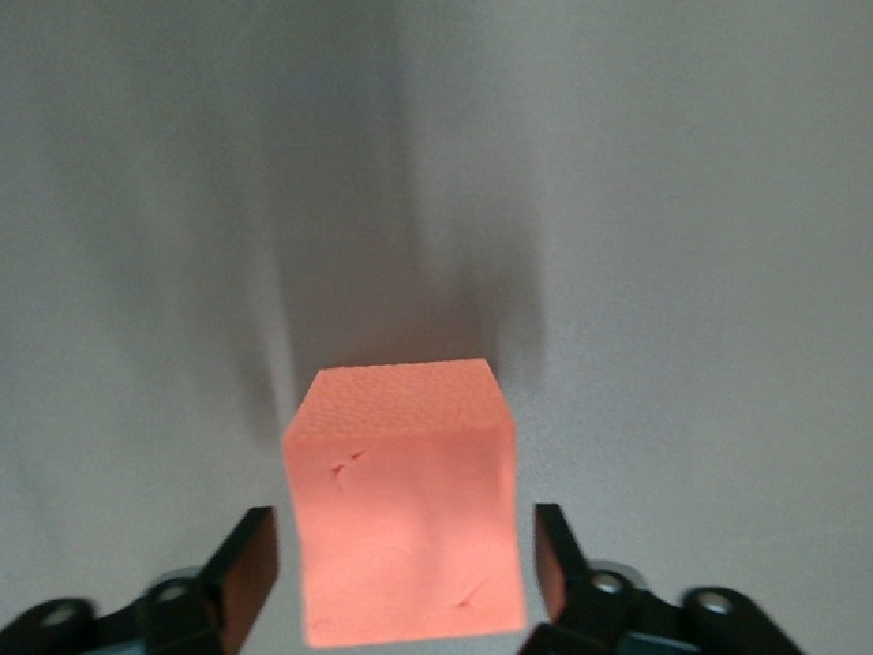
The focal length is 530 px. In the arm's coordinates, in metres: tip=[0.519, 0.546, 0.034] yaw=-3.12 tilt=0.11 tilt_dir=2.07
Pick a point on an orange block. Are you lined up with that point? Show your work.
Orange block: at (403, 506)
Spot straight below the gripper: (405, 521)
Offset right in the picture ≈ 0.000 m
Offset up in the picture ≈ 0.019 m
Picture right, in the arm's axes = (cos(yaw), sin(yaw)) = (cos(-3.12), sin(-3.12)) = (-1.000, -0.022)
Picture up, in the arm's axes = (-sin(yaw), cos(yaw)) = (0.022, -1.000)
Move = offset right × picture right + offset up × picture up = 0.000 × (-1.000, -0.022) + 0.019 × (0.022, -1.000) = (0.000, -0.019) m
New position = tip + move = (0.519, 0.546) + (0.000, -0.019) = (0.519, 0.527) m
Distance to move = √(0.000² + (-0.019)²) = 0.019 m
Lined up (within 0.02 m)? 0.019 < 0.02, so yes
